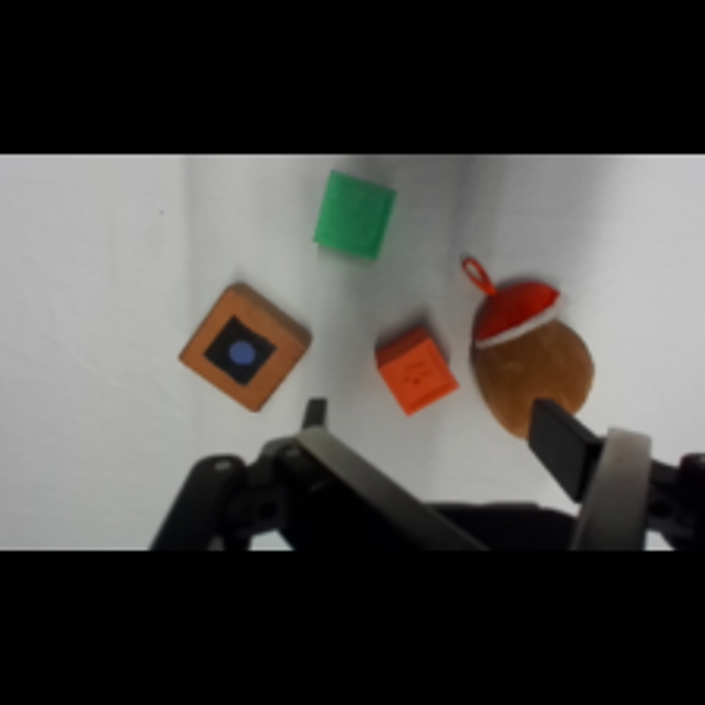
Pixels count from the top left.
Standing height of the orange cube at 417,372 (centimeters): 5
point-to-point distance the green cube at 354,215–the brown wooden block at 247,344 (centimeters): 15
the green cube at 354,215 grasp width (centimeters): 5
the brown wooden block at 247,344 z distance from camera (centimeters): 35
